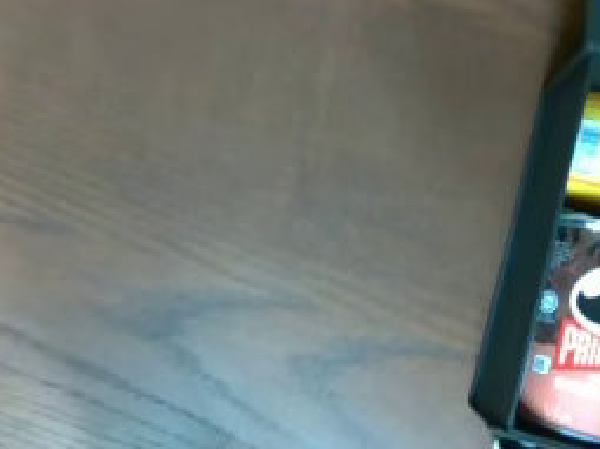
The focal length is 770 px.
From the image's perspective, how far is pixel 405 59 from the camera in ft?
1.44

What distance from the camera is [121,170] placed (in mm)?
446

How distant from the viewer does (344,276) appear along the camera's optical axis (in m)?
0.43

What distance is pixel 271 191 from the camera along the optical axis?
0.44m

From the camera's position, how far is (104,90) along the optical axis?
0.45 m

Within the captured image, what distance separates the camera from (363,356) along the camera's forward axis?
43.0cm

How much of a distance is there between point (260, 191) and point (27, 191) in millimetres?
138

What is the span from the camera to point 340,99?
44.0cm

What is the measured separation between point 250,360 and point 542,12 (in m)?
0.26

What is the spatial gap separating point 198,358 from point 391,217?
13.5cm

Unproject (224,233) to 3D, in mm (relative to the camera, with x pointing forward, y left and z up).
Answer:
(439, 43, -5)

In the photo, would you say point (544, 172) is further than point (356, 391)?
No

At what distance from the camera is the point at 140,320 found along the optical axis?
0.44m

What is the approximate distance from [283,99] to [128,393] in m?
0.19

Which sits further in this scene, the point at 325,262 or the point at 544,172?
the point at 325,262

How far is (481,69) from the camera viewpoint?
0.44 m

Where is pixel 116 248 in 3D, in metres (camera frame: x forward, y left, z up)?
(0.443, 0.106, -0.013)

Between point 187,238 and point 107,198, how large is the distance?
0.174 feet

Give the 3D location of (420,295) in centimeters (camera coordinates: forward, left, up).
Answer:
(43.0, -6.7, -3.9)

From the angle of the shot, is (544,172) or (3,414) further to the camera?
(3,414)

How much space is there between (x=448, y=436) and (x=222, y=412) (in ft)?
0.41
